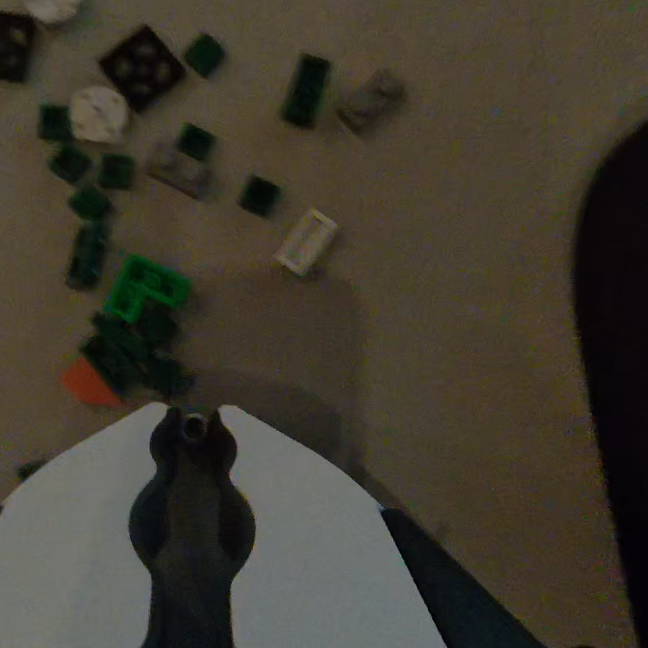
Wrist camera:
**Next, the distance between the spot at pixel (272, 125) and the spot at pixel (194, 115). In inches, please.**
approx. 0.8 in

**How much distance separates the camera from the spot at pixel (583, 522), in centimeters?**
approx. 15.5 cm

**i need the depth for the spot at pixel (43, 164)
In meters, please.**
approx. 0.153 m

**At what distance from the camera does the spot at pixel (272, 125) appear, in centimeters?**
approx. 16.7 cm

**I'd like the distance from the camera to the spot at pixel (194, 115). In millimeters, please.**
approx. 164 mm

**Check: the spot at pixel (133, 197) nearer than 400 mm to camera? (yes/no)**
yes

